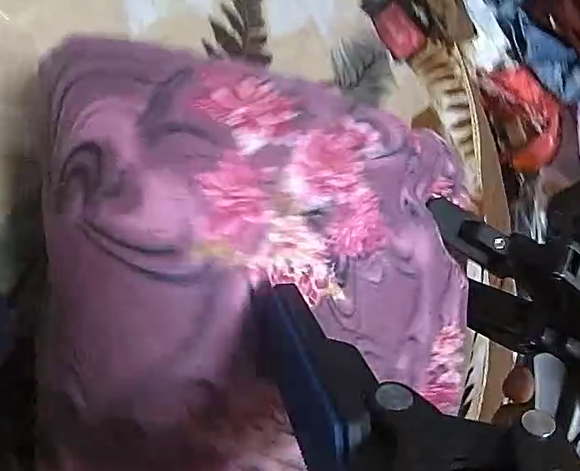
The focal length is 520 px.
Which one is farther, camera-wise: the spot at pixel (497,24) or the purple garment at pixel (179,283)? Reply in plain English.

Of the spot at pixel (497,24) and the purple garment at pixel (179,283), the more remote from the camera is the spot at pixel (497,24).

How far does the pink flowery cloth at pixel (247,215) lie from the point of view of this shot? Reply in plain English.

The distance from the camera to the pink flowery cloth at pixel (247,215) is 11.9cm.

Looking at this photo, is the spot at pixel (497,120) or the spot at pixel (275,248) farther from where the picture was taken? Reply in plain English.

Out of the spot at pixel (497,120) and the spot at pixel (275,248), the one further from the camera is the spot at pixel (497,120).

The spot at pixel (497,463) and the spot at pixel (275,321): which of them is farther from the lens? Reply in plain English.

As for the spot at pixel (497,463) and the spot at pixel (275,321), the farther away is the spot at pixel (275,321).

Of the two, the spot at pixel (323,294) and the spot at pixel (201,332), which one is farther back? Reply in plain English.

Between the spot at pixel (323,294) and the spot at pixel (201,332), the more distant from the lens is the spot at pixel (323,294).

